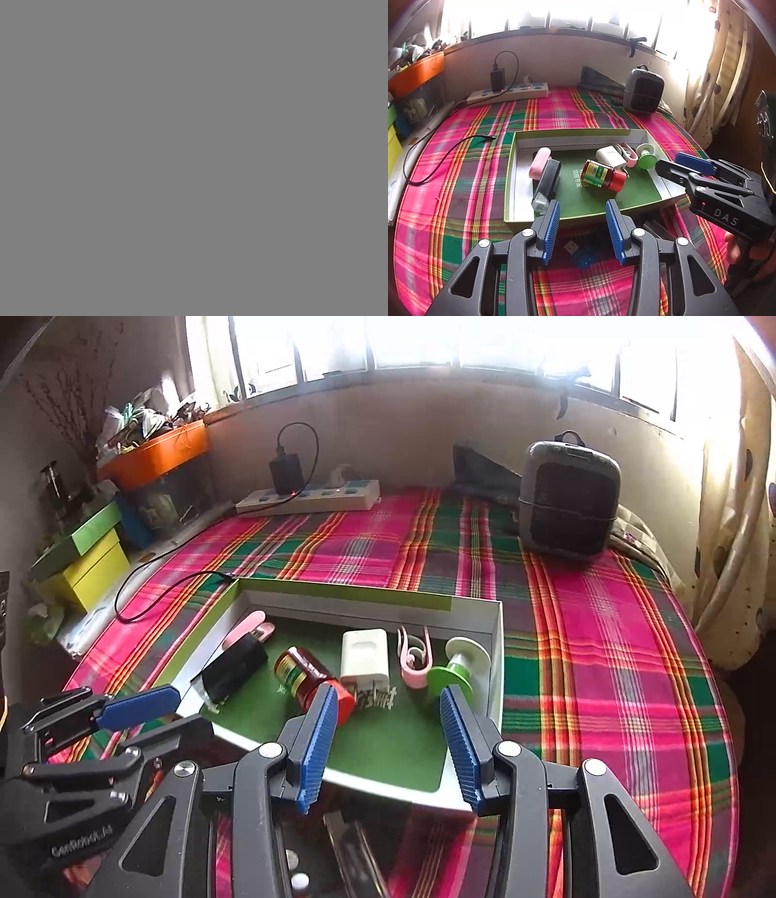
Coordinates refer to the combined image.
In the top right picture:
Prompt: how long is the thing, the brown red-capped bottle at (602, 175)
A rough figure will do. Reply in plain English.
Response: I make the brown red-capped bottle at (602, 175) about 6 cm.

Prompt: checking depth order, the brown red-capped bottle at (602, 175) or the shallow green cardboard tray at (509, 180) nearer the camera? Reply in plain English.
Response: I'd say the shallow green cardboard tray.

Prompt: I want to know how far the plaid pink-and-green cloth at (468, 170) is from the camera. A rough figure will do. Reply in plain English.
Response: Around 19 cm.

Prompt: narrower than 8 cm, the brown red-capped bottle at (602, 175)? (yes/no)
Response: yes

